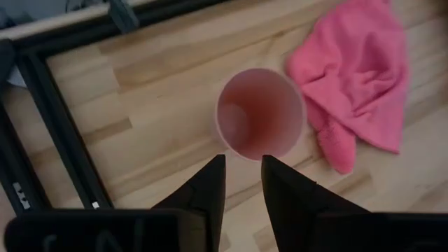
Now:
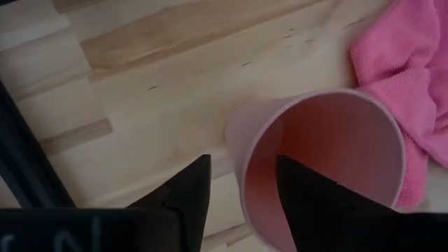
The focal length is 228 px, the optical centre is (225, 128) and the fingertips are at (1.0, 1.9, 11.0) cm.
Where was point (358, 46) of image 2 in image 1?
[290, 64]
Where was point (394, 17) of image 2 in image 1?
[309, 46]
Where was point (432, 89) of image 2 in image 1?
[345, 89]
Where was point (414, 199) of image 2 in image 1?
[349, 164]
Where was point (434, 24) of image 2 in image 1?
[334, 50]
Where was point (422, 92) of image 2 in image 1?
[336, 90]
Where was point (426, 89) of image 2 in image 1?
[340, 89]
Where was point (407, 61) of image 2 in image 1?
[324, 72]
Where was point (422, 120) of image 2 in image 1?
[340, 107]
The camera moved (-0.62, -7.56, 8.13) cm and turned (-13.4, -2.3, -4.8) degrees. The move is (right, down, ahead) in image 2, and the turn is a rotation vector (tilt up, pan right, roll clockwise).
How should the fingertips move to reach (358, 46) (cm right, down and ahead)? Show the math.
In image 1: (290, 64)
Lens distortion: small
Without the rotation = (290, 64) rotated by (13.4, 2.3, 4.8) degrees = (315, 7)
Shift in x = 315 − 358 = -43 px
Pixels from centre = 315 − 225 = 90 px
Depth = (focal length × move right − pixels from centre × move ahead) / shift = (228 × (-0.62) − 90 × 8.13) / (-43) = (-141.36 − 731.7) / (-43) = -873.06 / (-43) = 20.3 cm
Right of the camera ≈ 12.0 cm
Down from the camera ≈ -7.4 cm
From the fingertips = (right, down, depth) − fingertips = (12.0, -7.4, 20.3) − (1.0, 1.9, 11.0) = (11.0, -9.3, 9.3) cm
If I closed now, would that point be between the fingertips? no
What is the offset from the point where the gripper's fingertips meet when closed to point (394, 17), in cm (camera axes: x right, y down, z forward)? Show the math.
In image 1: (309, 46)
Lens distortion: small
Without the rotation = (309, 46) rotated by (13.4, 2.3, 4.8) degrees = (341, -14)
Shift in x = 341 − 394 = -53 px
Pixels from centre = 341 − 225 = 116 px
Depth = (focal length × move right − pixels from centre × move ahead) / shift = (228 × (-0.62) − 116 × 8.13) / (-53) = (-141.36 − 943.08) / (-53) = -1084.44 / (-53) = 20.5 cm
Right of the camera ≈ 15.5 cm
Down from the camera ≈ -10.1 cm
From the fingertips = (right, down, depth) − fingertips = (15.5, -10.1, 20.5) − (1.0, 1.9, 11.0) = (14.5, -12.0, 9.5) cm
If I closed now, would that point be between the fingertips? no
